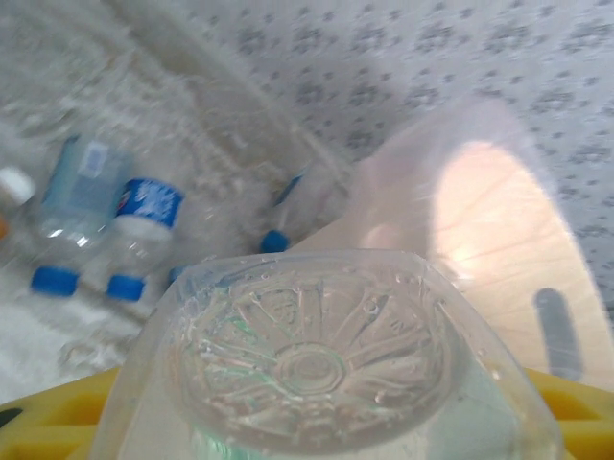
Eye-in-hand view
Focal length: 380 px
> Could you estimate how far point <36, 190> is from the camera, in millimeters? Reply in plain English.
Point <36, 190> appears at a camera distance of 351 millimeters.
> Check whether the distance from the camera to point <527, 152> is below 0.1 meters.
no
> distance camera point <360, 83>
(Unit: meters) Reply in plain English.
The estimated depth of point <360, 83> from the camera is 0.568 meters.
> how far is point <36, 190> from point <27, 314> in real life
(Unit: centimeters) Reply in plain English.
The distance from point <27, 314> to point <36, 190> is 11.6 centimeters.
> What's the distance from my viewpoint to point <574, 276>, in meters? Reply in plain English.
Point <574, 276> has a depth from the camera of 0.350 meters.
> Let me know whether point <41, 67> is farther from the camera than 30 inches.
no
